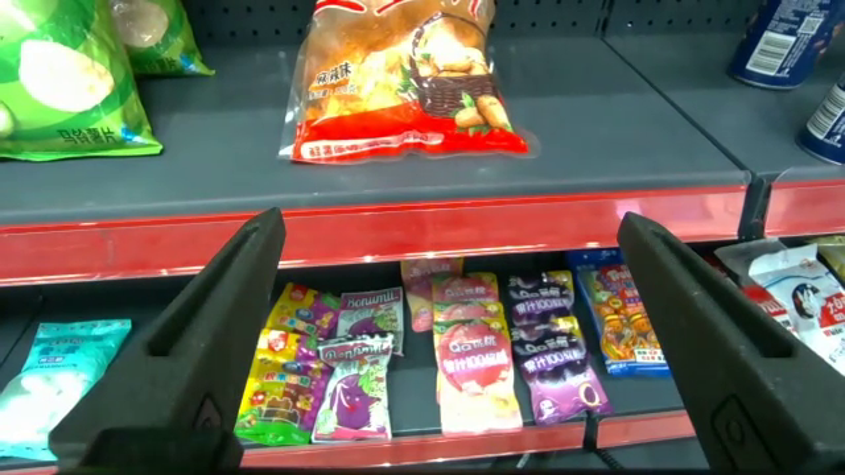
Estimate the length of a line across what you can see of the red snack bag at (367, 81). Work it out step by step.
True size: about 15.0 cm
Endpoints: (295, 81), (494, 81)
Size in the image = 494 - 295 = 199 px
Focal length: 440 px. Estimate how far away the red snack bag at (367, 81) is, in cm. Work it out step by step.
Distance = focal length * true size / size in the image = 440 * 15.0 / 199 = 33.2 cm
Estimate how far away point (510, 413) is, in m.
0.613
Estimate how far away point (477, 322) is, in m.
0.675
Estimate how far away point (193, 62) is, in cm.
43.3
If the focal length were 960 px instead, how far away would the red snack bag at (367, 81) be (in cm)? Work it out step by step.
Distance = focal length * true size / size in the image = 960 * 15.0 / 199 = 72.4 cm
